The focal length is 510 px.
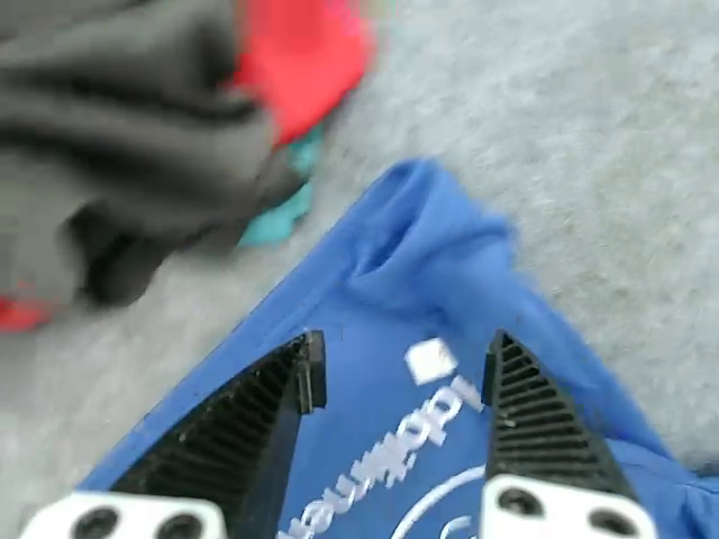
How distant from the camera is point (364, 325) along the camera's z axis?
19.0cm

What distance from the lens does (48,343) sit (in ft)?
0.61

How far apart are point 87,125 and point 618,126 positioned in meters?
0.18

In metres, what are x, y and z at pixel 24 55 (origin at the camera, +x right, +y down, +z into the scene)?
(-0.065, -0.042, 0.102)

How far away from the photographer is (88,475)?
0.20 metres

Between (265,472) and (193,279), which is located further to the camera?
(193,279)

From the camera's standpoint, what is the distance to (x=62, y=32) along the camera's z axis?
0.10 metres

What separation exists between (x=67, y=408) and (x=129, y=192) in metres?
0.12

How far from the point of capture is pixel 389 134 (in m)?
0.18

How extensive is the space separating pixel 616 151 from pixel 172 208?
0.527 ft

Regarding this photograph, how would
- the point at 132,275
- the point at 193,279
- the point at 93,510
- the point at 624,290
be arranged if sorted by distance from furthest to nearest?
the point at 624,290, the point at 193,279, the point at 132,275, the point at 93,510

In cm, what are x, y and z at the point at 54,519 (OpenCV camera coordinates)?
(-4.0, 3.5, 6.9)

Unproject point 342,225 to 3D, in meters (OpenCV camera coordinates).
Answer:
(-0.002, -0.014, 0.185)

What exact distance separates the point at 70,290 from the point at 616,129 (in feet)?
0.61

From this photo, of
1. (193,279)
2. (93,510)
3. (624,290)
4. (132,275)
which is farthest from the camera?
(624,290)

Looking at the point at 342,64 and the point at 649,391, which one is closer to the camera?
the point at 342,64

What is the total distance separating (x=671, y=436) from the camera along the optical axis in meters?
0.23

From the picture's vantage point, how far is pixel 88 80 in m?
0.11

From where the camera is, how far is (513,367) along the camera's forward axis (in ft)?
0.37

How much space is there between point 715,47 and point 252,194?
18.0 cm

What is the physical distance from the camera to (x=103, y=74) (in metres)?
0.10

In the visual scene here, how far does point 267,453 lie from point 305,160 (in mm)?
102

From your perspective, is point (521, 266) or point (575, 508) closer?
point (575, 508)
